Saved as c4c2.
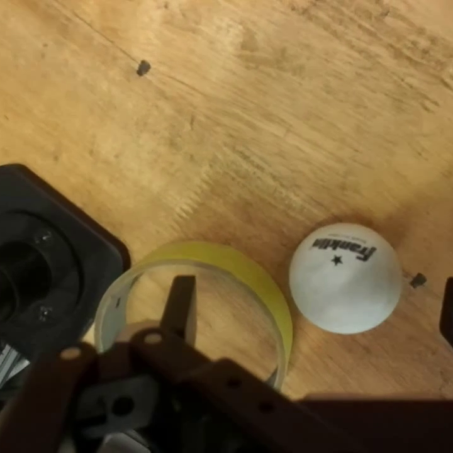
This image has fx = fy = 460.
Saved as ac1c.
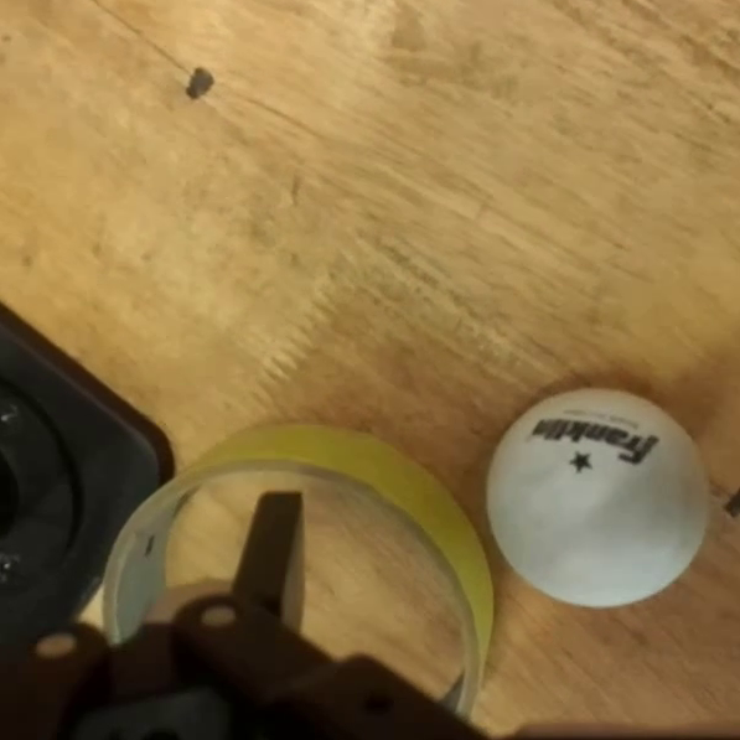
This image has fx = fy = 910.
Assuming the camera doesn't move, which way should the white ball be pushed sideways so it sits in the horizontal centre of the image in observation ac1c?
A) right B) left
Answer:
B)
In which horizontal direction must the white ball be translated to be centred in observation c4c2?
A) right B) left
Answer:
B)
